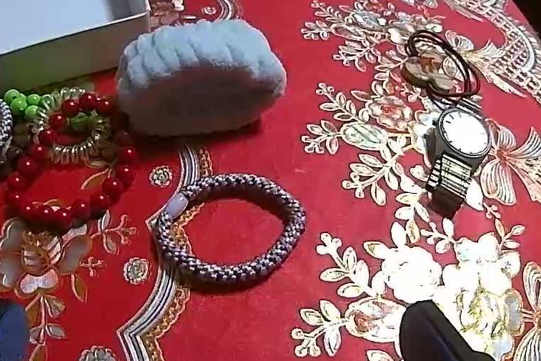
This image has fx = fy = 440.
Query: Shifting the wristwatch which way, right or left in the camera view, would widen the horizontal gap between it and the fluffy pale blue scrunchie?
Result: right
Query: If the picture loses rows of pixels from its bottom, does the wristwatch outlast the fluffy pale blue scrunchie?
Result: no
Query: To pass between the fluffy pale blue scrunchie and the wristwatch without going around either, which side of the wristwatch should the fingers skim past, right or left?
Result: left
